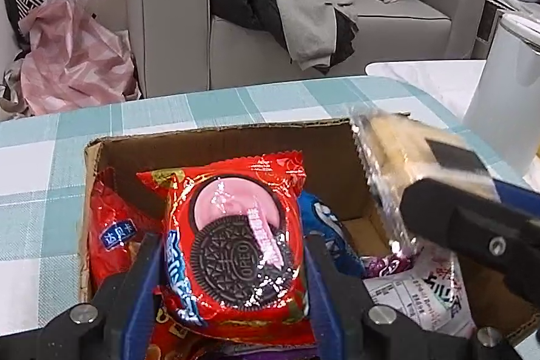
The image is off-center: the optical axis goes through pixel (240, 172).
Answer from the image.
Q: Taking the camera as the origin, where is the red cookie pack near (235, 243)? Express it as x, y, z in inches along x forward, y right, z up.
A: (4.7, 0.0, -1.2)
